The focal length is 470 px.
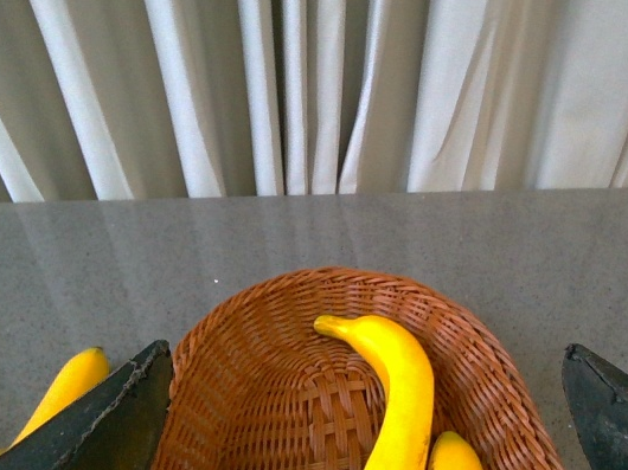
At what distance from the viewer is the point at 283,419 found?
337 millimetres

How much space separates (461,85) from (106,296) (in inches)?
18.29

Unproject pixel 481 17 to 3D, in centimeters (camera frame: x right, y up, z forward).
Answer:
(18.2, 23.6, 51.0)

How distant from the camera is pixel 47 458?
0.212 feet

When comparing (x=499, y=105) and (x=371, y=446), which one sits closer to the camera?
(x=371, y=446)

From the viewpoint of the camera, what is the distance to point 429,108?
1.926ft

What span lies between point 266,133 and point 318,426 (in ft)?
1.32

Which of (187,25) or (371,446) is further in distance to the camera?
(187,25)

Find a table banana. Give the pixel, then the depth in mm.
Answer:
[63,392], 337 mm

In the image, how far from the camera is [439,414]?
329 mm

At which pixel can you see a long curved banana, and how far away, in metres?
(405, 424), 0.283 metres

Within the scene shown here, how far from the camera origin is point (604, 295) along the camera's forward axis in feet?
1.52

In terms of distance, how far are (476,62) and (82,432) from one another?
0.57 metres

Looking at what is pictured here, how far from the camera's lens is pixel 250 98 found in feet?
1.99

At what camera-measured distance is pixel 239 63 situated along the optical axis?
60.4cm

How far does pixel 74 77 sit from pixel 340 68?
1.068 feet

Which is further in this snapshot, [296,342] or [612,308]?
[612,308]

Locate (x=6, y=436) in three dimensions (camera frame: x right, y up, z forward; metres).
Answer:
(-0.231, -0.152, 0.354)

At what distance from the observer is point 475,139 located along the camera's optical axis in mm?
611
